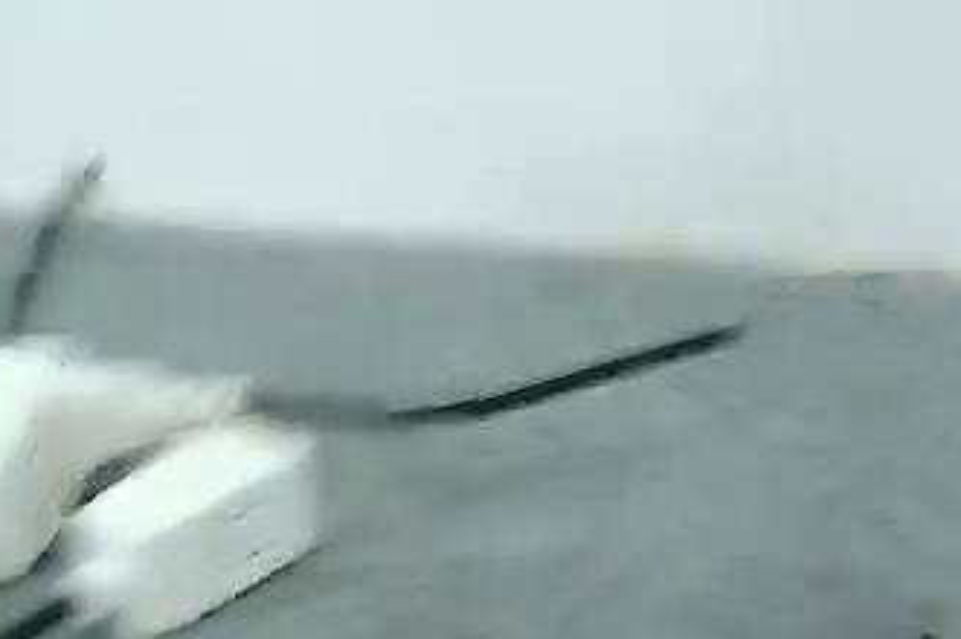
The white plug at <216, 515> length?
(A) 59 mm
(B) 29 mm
A
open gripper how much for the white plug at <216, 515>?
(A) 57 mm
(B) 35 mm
B
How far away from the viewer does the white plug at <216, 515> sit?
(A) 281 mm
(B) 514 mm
A
